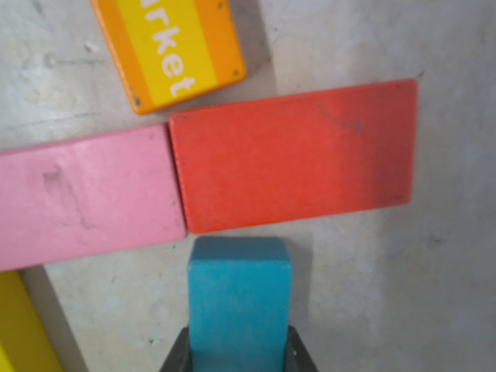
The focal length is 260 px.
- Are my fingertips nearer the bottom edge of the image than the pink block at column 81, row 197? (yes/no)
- yes
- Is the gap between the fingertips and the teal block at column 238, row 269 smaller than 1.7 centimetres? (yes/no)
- no
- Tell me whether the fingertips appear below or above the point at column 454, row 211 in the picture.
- below
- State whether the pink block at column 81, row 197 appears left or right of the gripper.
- left
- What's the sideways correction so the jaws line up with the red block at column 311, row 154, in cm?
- right 1.7 centimetres
